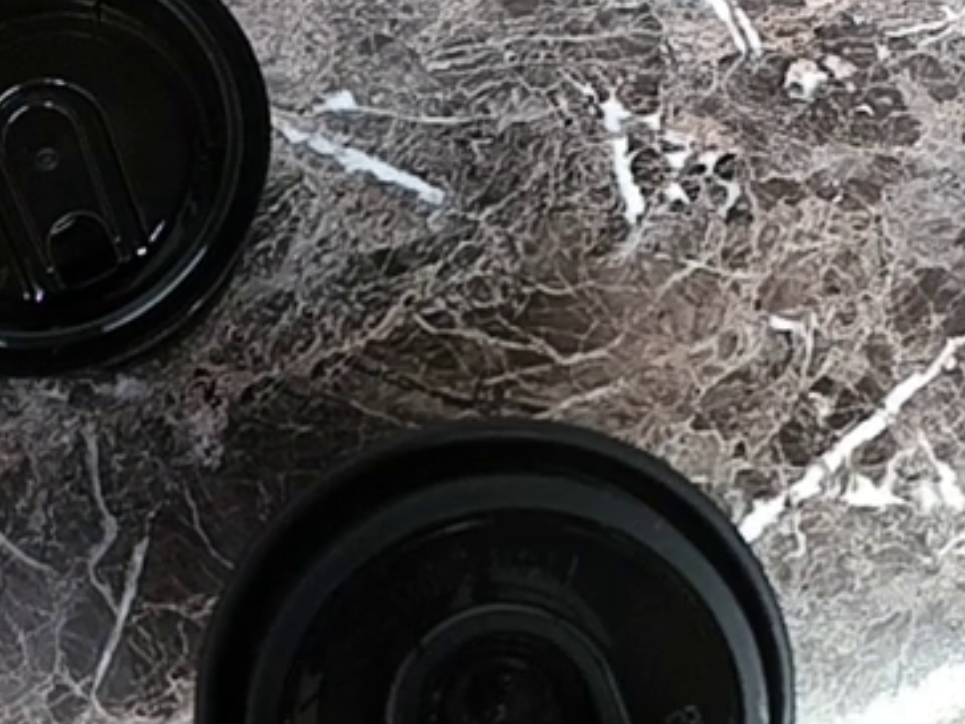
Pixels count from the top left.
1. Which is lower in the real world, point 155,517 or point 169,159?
Point 155,517
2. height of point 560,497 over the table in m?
0.121 m
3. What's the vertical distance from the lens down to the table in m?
0.237 m
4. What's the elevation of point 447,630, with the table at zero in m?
0.121 m
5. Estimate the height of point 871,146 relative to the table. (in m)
0.000 m
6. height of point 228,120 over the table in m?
0.076 m
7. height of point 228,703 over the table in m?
0.115 m
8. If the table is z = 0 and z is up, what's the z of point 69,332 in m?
0.077 m
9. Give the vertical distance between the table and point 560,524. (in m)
0.120 m
